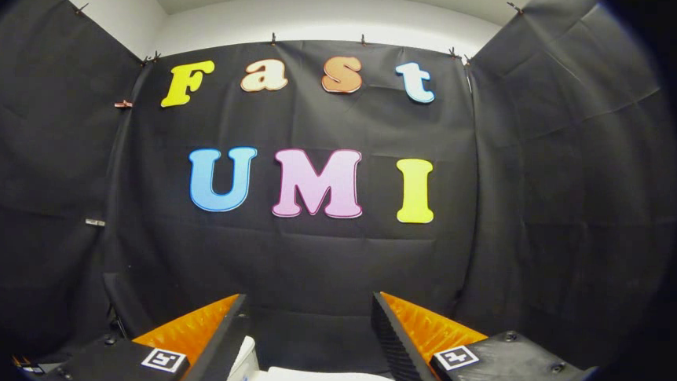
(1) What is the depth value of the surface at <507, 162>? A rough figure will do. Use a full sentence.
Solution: In camera coordinates, the surface at <507, 162> has a depth of 39 inches.
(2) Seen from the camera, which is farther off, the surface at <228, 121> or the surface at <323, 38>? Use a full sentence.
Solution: Of the surface at <228, 121> and the surface at <323, 38>, the one with the larger depth is the surface at <323, 38>.
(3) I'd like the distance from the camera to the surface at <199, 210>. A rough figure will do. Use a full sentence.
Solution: The camera is separated from the surface at <199, 210> by 38 inches.
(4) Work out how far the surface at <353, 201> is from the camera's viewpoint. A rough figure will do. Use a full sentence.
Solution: The surface at <353, 201> appears at a camera distance of 40 inches.
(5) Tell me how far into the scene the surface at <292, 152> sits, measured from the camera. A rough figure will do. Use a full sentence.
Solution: The surface at <292, 152> lies at roughly 41 inches from the camera.
